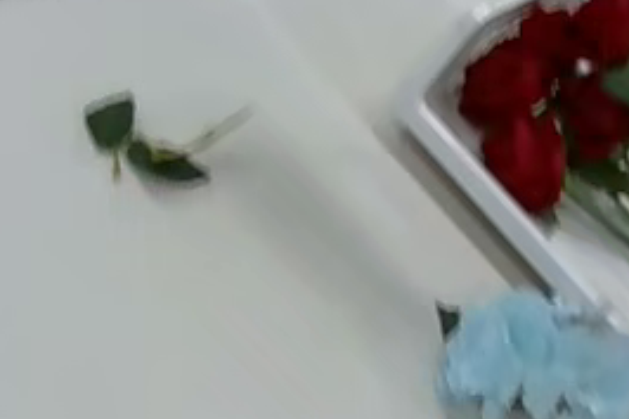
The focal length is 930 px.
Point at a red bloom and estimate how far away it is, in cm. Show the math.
Position in the image: (530, 159)
Opposite edges: (523, 119), (523, 207)
Size in the image = 207 − 119 = 88 px
Real size ≈ 7.3 cm
Depth = focal length × real size ÷ size in the image = 930 × 7.3 ÷ 88 = 77.1 cm
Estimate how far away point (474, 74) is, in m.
0.819
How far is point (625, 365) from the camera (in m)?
0.620
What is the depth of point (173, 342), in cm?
53.7
